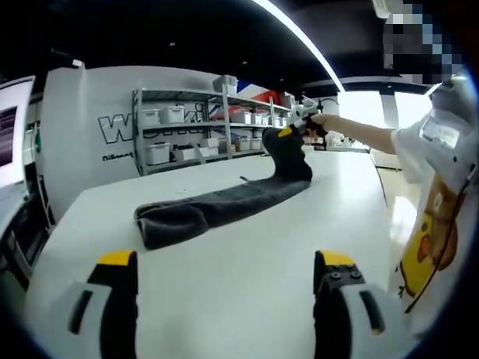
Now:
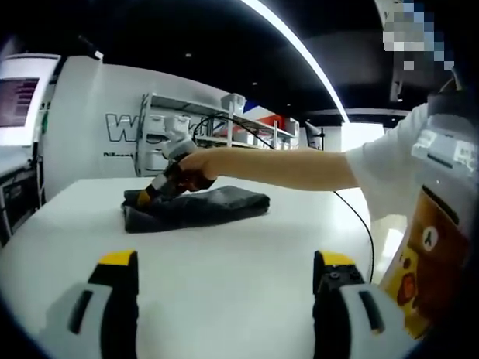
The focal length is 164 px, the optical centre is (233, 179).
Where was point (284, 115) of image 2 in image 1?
[278, 90]
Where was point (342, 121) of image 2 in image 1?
[338, 90]
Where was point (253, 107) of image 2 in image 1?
[245, 85]
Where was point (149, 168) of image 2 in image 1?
[151, 163]
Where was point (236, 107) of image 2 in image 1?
[228, 89]
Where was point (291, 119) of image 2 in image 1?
[285, 93]
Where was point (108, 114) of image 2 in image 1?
[101, 118]
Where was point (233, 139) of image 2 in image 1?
[231, 121]
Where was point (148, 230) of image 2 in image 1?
[168, 243]
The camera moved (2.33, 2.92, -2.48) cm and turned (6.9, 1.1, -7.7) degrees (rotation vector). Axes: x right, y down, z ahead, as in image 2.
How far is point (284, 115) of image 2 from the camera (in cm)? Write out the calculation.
In image 1: (278, 90)
Lens distortion: too large to triangulate
Depth ≈ 511.6 cm
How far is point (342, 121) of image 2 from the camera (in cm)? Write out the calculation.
In image 1: (338, 90)
Lens distortion: too large to triangulate
Depth ≈ 473.0 cm
